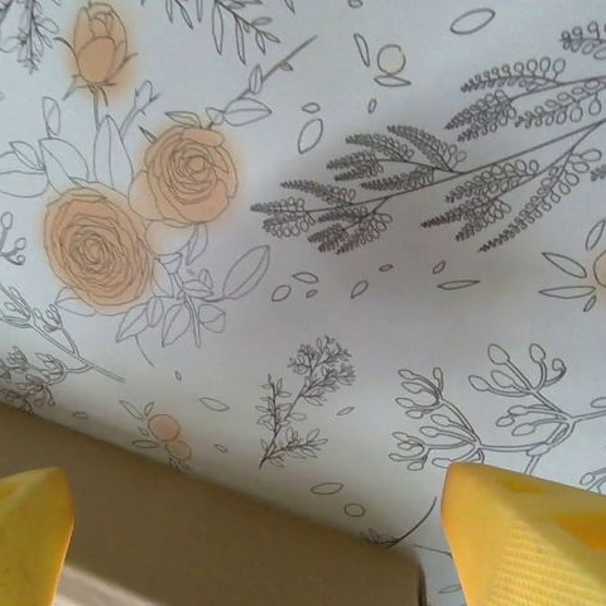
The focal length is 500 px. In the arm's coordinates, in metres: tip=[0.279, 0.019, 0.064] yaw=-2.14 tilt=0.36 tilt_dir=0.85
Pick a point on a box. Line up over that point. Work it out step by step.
Box: pixel (159, 530)
Where the gripper would land: (320, 359)
Error right in the picture ≈ -0.043 m
Error up in the picture ≈ -0.054 m
Picture right, in the arm's axes = (cos(yaw), sin(yaw)) = (cos(-2.14), sin(-2.14)) = (-0.539, -0.842)
Picture up, in the arm's axes = (-sin(yaw), cos(yaw)) = (0.842, -0.539)
Move = error right * picture right + error up * picture up = -0.043 * (-0.539, -0.842) + (-0.054) * (0.842, -0.539) = (-0.022, 0.065) m
Target = tip + move = (0.279, 0.019) + (-0.022, 0.065) = (0.257, 0.084) m
Length of the move = sqrt((-0.022)^2 + 0.065^2) = 0.069 m
Lined up before moving (within 0.02 m)? 0.069 >= 0.02, so no
